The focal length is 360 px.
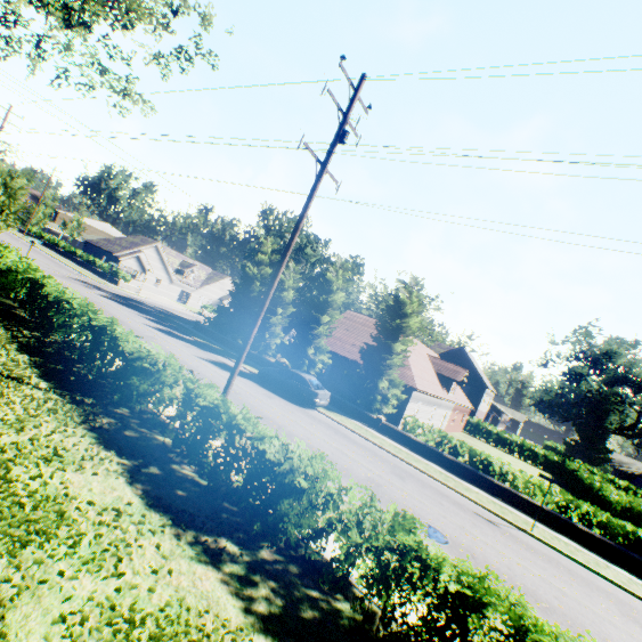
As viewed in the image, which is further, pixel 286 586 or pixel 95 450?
pixel 95 450

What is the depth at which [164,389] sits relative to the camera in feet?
31.4

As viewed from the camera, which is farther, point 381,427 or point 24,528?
point 381,427

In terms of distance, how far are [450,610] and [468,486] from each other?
15252 millimetres

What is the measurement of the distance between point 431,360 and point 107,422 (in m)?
34.0

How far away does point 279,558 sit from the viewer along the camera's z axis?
6902 millimetres

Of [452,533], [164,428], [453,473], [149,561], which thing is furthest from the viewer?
[453,473]

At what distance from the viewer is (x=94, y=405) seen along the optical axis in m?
9.78

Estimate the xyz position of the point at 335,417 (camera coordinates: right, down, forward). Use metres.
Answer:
(0.87, 5.73, 21.58)

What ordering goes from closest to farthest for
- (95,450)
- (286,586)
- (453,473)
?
(286,586) < (95,450) < (453,473)

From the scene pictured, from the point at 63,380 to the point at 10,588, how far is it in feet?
24.6

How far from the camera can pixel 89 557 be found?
5.14 m

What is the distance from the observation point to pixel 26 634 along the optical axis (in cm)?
386

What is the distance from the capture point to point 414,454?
20908mm

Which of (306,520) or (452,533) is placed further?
(452,533)

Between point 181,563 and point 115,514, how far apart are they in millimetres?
1445

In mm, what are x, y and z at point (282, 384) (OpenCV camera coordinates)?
(-2378, 3906, 22320)

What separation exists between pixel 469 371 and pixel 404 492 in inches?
1757

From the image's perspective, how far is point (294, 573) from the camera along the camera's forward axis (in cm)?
667

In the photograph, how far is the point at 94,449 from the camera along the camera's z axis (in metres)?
7.80

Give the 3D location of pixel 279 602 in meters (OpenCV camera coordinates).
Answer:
(-0.66, 4.50, 5.82)

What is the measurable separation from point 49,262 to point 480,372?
58311 millimetres

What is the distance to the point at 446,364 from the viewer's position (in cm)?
3801
